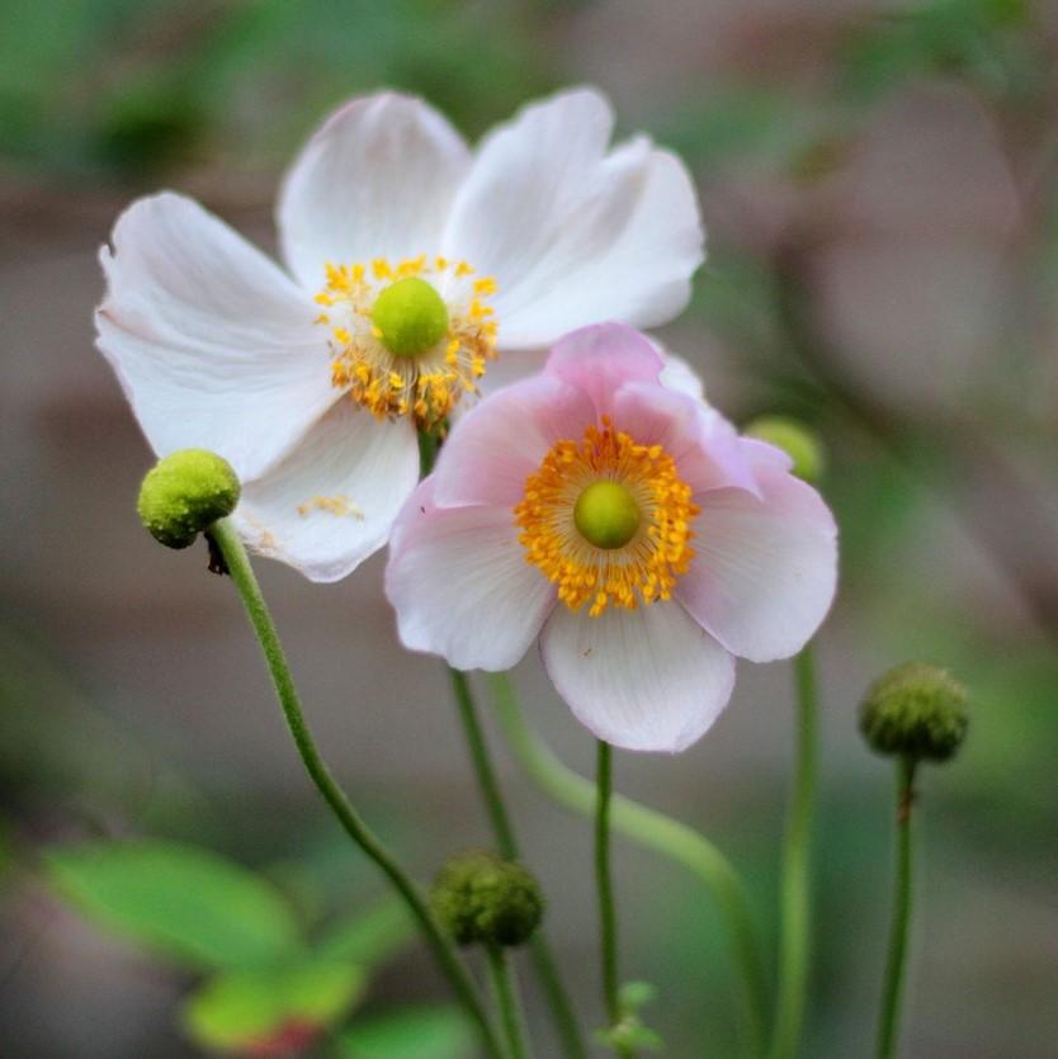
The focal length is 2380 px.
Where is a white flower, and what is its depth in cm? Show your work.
Pixel: (386, 302)
Opposite edges: (142, 424), (675, 160)
Span in pixels = sqrt((675 - 142)^2 + (424 - 160)^2) = 595 px
True span: about 7.0 cm
Distance from the camera = focal length * true span / span in pixels = 2380 * 7.0 / 595 = 28.0 cm
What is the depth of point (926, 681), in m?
0.28
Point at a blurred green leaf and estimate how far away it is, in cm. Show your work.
Pixel: (176, 902)
Opposite edges: (45, 861), (298, 940)
Span in pixels = sqrt((298 - 45)^2 + (940 - 861)^2) = 265 px
True span: about 3.8 cm
Distance from the camera = focal length * true span / span in pixels = 2380 * 3.8 / 265 = 34.1 cm
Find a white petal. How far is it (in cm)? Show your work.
Pixel: (209, 337)
Opposite edges: (126, 211), (283, 452)
Span in pixels = sqrt((283 - 126)^2 + (452 - 211)^2) = 288 px
True span: about 3.3 cm
Distance from the camera = focal length * true span / span in pixels = 2380 * 3.3 / 288 = 27.3 cm
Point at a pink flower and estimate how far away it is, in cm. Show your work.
Pixel: (614, 544)
Opposite edges: (416, 491), (827, 601)
Span in pixels = sqrt((827 - 416)^2 + (601 - 491)^2) = 425 px
True span: about 4.6 cm
Distance from the camera = focal length * true span / span in pixels = 2380 * 4.6 / 425 = 25.8 cm
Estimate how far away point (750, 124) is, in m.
0.40
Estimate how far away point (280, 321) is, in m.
0.29
